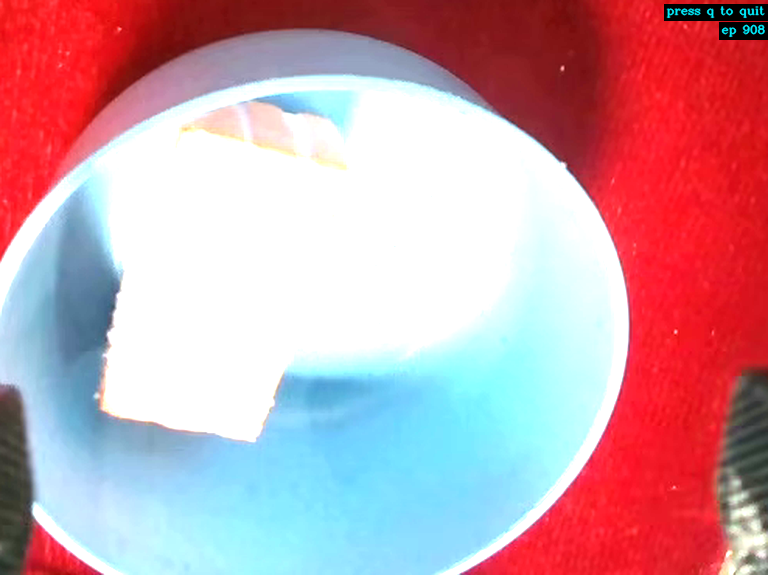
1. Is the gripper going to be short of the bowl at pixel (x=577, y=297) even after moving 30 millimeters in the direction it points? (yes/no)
Yes
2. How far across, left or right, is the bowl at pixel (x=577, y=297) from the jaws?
41 millimeters right
